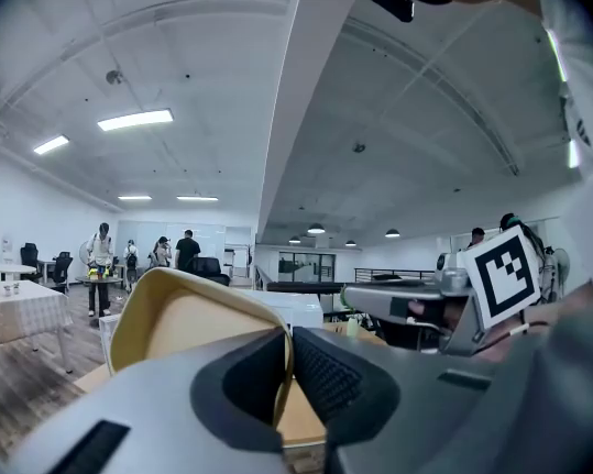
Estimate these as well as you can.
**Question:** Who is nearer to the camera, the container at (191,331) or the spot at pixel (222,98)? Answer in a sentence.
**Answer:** In this photo, of the container at (191,331) and the spot at pixel (222,98), the one closer to the camera is the container at (191,331).

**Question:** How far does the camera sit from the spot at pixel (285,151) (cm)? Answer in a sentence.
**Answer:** Measured from the camera, the spot at pixel (285,151) is 142 centimetres away.

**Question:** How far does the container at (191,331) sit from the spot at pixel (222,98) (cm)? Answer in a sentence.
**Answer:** The vector from the spot at pixel (222,98) to the container at (191,331) has a length of 316 centimetres.

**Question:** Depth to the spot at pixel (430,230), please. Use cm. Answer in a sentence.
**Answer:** The range from the camera to the spot at pixel (430,230) is 454 centimetres.

